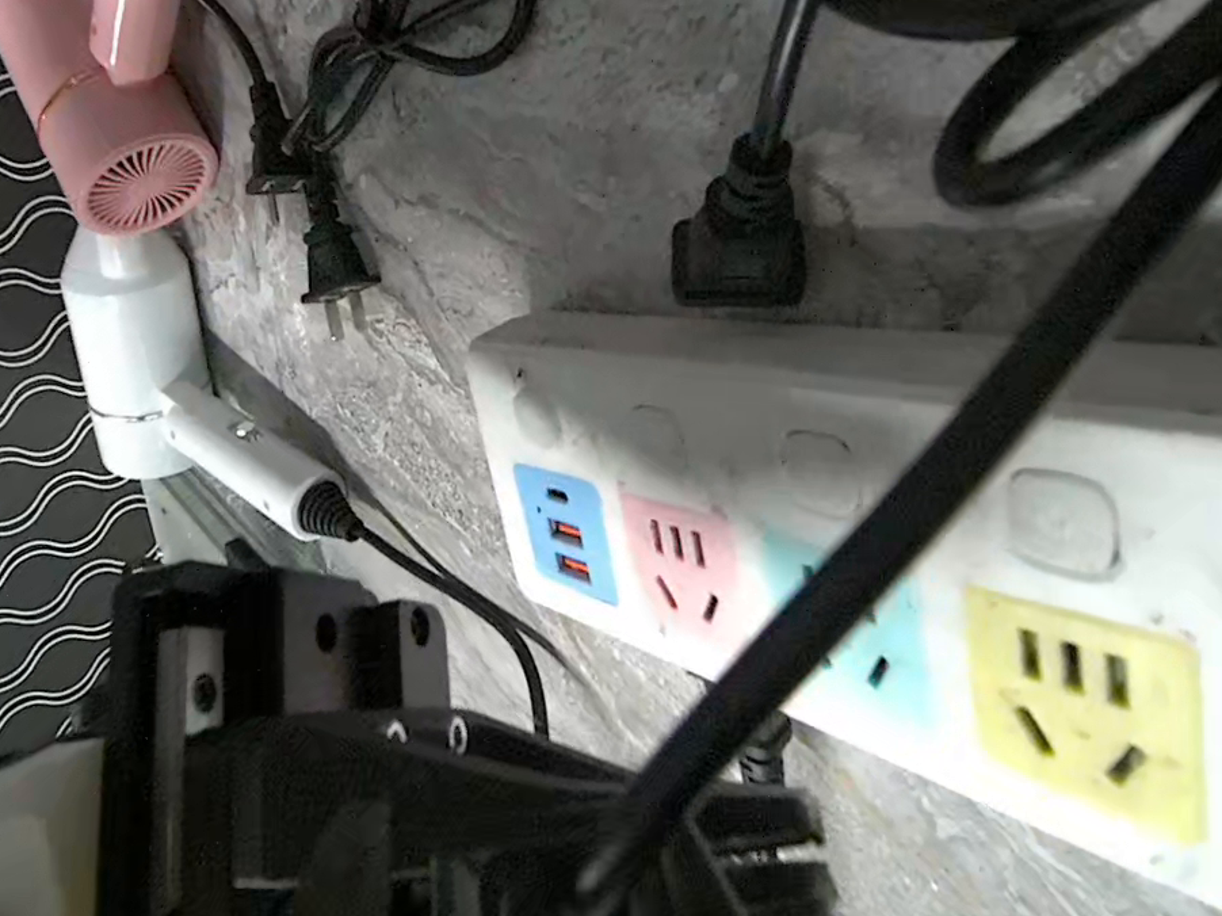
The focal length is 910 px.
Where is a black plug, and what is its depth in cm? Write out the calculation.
Location: (739, 247)
Opposite edges: (738, 137), (738, 305)
Apparent size = 305 − 137 = 168 px
Real size ≈ 3.4 cm
Depth = focal length × real size ÷ apparent size = 910 × 3.4 ÷ 168 = 18.4 cm
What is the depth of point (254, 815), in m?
0.121
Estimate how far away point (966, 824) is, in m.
0.209
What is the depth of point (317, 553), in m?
0.489
